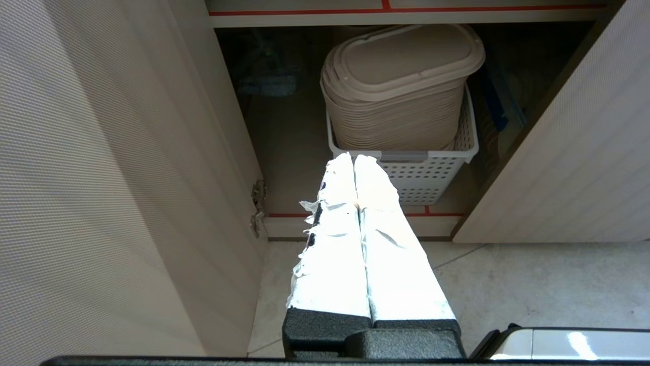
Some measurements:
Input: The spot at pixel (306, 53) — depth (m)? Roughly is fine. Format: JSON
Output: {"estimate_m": 0.90}
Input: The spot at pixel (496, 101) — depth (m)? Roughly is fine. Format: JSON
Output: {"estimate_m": 0.62}
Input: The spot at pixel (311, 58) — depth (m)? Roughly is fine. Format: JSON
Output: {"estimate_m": 0.91}
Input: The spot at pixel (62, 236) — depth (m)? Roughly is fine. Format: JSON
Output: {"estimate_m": 0.19}
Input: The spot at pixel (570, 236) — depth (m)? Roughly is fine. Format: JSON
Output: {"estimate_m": 0.66}
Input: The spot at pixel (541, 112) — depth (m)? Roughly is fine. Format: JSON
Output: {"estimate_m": 0.38}
